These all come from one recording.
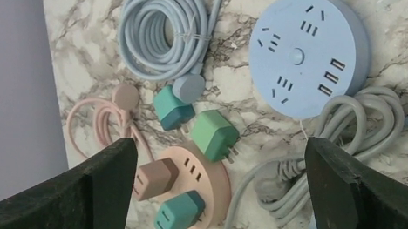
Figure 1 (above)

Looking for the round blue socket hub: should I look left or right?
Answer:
right
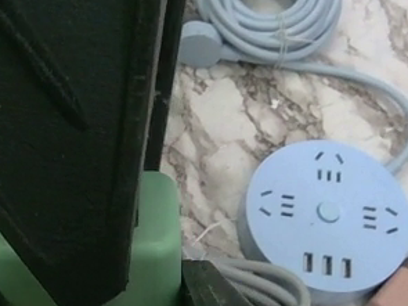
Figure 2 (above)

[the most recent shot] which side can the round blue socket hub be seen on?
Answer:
right
